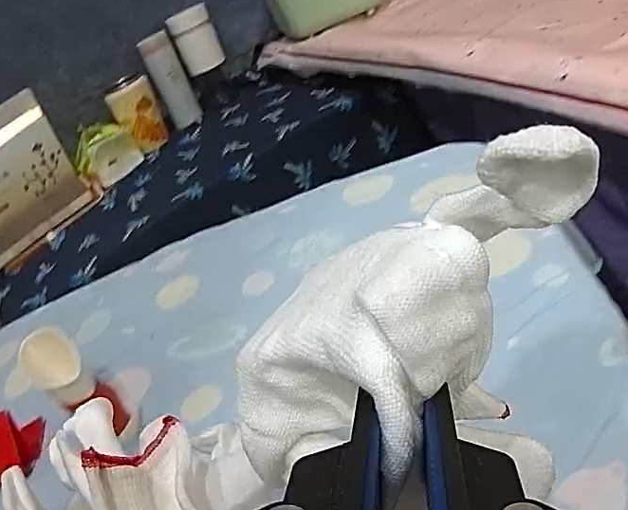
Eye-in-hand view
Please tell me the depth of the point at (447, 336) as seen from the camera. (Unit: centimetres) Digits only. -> 12
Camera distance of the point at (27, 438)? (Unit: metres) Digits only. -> 0.43
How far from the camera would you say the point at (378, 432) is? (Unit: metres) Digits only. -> 0.10
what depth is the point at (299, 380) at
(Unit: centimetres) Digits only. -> 13
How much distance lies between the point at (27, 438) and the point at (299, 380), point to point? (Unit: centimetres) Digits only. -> 41
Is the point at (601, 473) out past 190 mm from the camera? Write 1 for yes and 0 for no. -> 1
